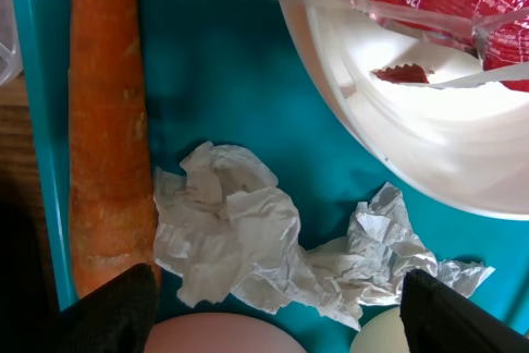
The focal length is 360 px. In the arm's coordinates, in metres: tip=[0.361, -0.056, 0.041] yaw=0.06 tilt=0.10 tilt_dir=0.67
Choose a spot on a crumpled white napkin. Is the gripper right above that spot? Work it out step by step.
Crumpled white napkin: at (258, 245)
Going straight down, the gripper lands at: (271, 226)
Error right in the image: about -0.004 m
Error up in the image: about -0.006 m
Image right, in the arm's axes = (cos(yaw), sin(yaw)) = (cos(0.06), sin(0.06)) = (0.998, 0.060)
Image up, in the arm's axes = (-sin(yaw), cos(yaw)) = (-0.060, 0.998)
Move = error right * image right + error up * image up = -0.004 * (0.998, 0.060) + (-0.006) * (-0.060, 0.998) = (-0.004, -0.006) m
Target = tip + move = (0.361, -0.056) + (-0.004, -0.006) = (0.357, -0.062) m
Length of the move = sqrt((-0.004)^2 + (-0.006)^2) = 0.007 m
Lined up (within 0.02 m)? 0.007 < 0.02, so yes
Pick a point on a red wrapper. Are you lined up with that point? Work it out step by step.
Red wrapper: at (475, 4)
Going straight down, the gripper lands at: (271, 226)
Error right in the image: about 0.049 m
Error up in the image: about 0.070 m
Image right, in the arm's axes = (cos(yaw), sin(yaw)) = (cos(0.06), sin(0.06)) = (0.998, 0.060)
Image up, in the arm's axes = (-sin(yaw), cos(yaw)) = (-0.060, 0.998)
Move = error right * image right + error up * image up = 0.049 * (0.998, 0.060) + 0.070 * (-0.060, 0.998) = (0.045, 0.073) m
Target = tip + move = (0.361, -0.056) + (0.045, 0.073) = (0.406, 0.017) m
Length of the move = sqrt(0.045^2 + 0.073^2) = 0.086 m
Lined up (within 0.02 m)? 0.086 >= 0.02, so no
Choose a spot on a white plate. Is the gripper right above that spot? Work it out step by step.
White plate: at (454, 134)
Going straight down, the gripper lands at: (271, 226)
Error right in the image: about 0.065 m
Error up in the image: about 0.028 m
Image right, in the arm's axes = (cos(yaw), sin(yaw)) = (cos(0.06), sin(0.06)) = (0.998, 0.060)
Image up, in the arm's axes = (-sin(yaw), cos(yaw)) = (-0.060, 0.998)
Move = error right * image right + error up * image up = 0.065 * (0.998, 0.060) + 0.028 * (-0.060, 0.998) = (0.063, 0.032) m
Target = tip + move = (0.361, -0.056) + (0.063, 0.032) = (0.424, -0.024) m
Length of the move = sqrt(0.063^2 + 0.032^2) = 0.071 m
Lined up (within 0.02 m)? 0.071 >= 0.02, so no
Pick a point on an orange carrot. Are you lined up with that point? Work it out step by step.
Orange carrot: at (106, 124)
Going straight down, the gripper lands at: (271, 226)
Error right in the image: about -0.047 m
Error up in the image: about 0.038 m
Image right, in the arm's axes = (cos(yaw), sin(yaw)) = (cos(0.06), sin(0.06)) = (0.998, 0.060)
Image up, in the arm's axes = (-sin(yaw), cos(yaw)) = (-0.060, 0.998)
Move = error right * image right + error up * image up = -0.047 * (0.998, 0.060) + 0.038 * (-0.060, 0.998) = (-0.049, 0.035) m
Target = tip + move = (0.361, -0.056) + (-0.049, 0.035) = (0.312, -0.021) m
Length of the move = sqrt((-0.049)^2 + 0.035^2) = 0.060 m
Lined up (within 0.02 m)? 0.060 >= 0.02, so no
